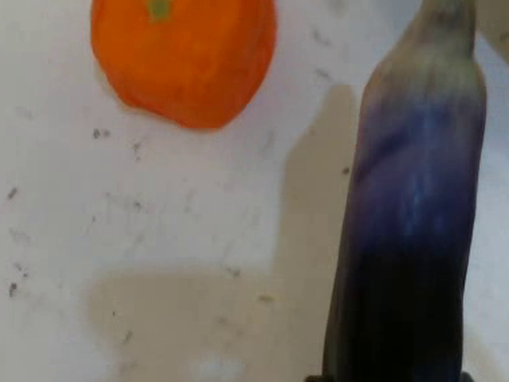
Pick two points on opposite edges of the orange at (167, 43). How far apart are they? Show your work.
Real size ≈ 6.7 cm
Endpoints: (90, 43), (275, 43)
Size in pixels = 275 − 90 = 185 px
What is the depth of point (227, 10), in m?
0.259
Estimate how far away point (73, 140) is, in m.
0.318
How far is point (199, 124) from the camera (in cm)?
30.3
